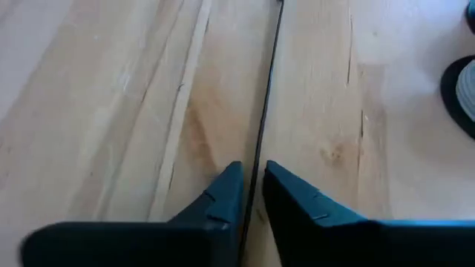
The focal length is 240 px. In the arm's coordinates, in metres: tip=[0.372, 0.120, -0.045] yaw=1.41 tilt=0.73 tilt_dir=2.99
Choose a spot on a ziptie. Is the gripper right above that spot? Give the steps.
Ziptie: at (265, 96)
Where the gripper would land: (259, 174)
Offset right in the image ≈ 0.004 m
Offset up in the image ≈ 0.037 m
Image right, in the arm's axes = (cos(yaw), sin(yaw)) = (cos(1.41), sin(1.41)) = (0.160, 0.987)
Image up, in the arm's axes = (-sin(yaw), cos(yaw)) = (-0.987, 0.160)
Move = offset right × image right + offset up × image up = 0.004 × (0.160, 0.987) + 0.037 × (-0.987, 0.160) = (-0.036, 0.010) m
New position = tip + move = (0.372, 0.120) + (-0.036, 0.010) = (0.336, 0.130) m
Length of the move = √((-0.036)² + 0.010²) = 0.037 m
Lined up (within 0.02 m)? 0.037 ≥ 0.02, so no
